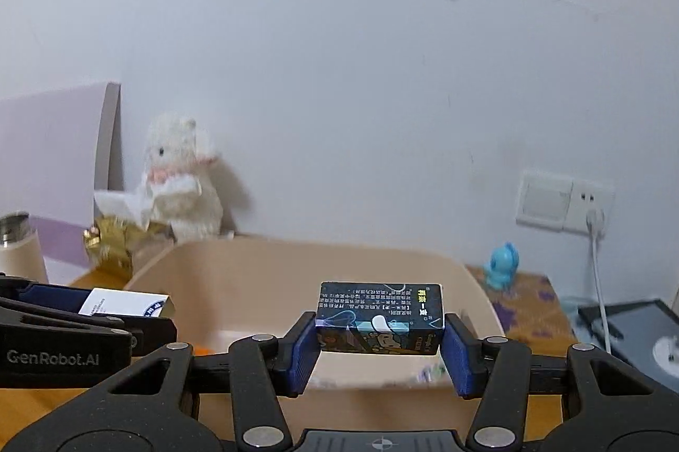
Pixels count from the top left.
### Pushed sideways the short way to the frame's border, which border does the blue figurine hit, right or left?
Right

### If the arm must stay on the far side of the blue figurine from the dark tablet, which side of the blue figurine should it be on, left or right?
Left

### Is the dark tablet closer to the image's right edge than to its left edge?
Yes

